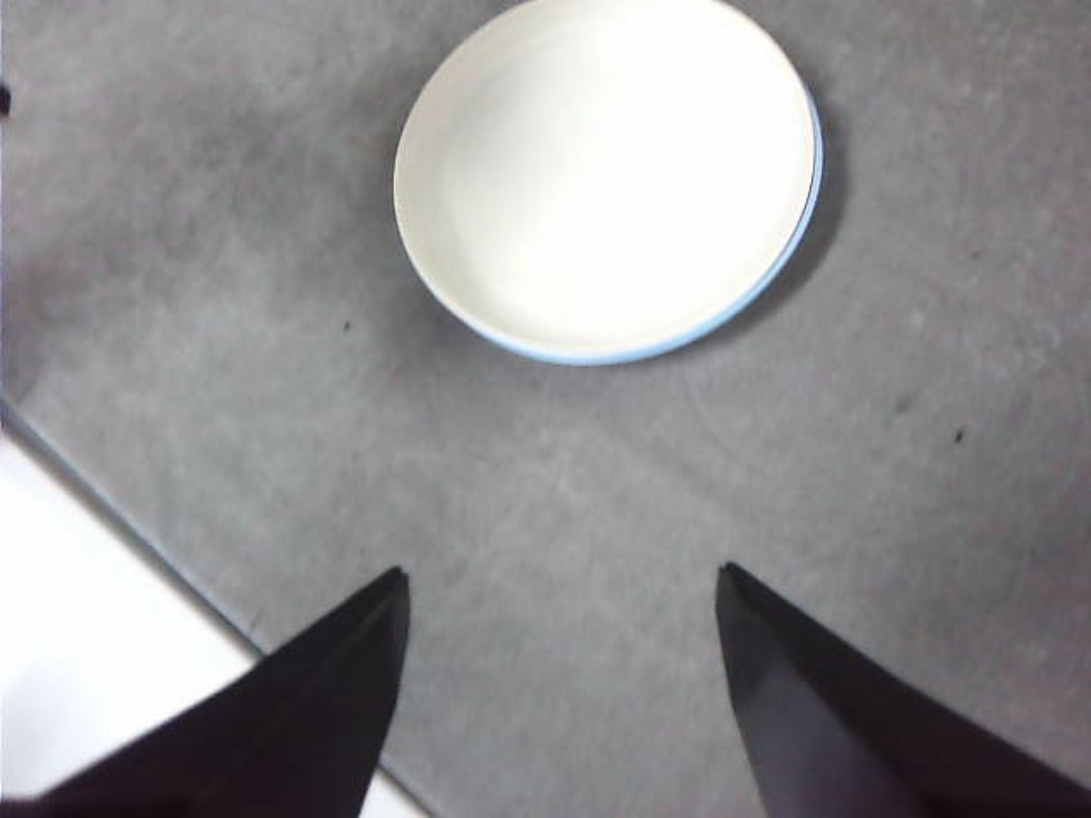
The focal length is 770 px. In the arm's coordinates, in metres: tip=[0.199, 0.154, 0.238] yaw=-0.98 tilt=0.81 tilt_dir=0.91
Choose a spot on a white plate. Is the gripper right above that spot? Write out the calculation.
White plate: at (606, 171)
Spot straight below the gripper: (719, 675)
Error right in the picture: about -0.039 m
Error up in the picture: about 0.247 m
Picture right, in the arm's axes = (cos(yaw), sin(yaw)) = (cos(-0.98), sin(-0.98)) = (0.557, -0.830)
Picture up, in the arm's axes = (-sin(yaw), cos(yaw)) = (0.830, 0.557)
Move = error right * picture right + error up * picture up = -0.039 * (0.557, -0.830) + 0.247 * (0.830, 0.557) = (0.183, 0.170) m
Goal = tip + move = (0.199, 0.154) + (0.183, 0.170) = (0.382, 0.324) m
Length of the move = sqrt(0.183^2 + 0.170^2) = 0.250 m
Lined up (within 0.02 m)? 0.250 >= 0.02, so no
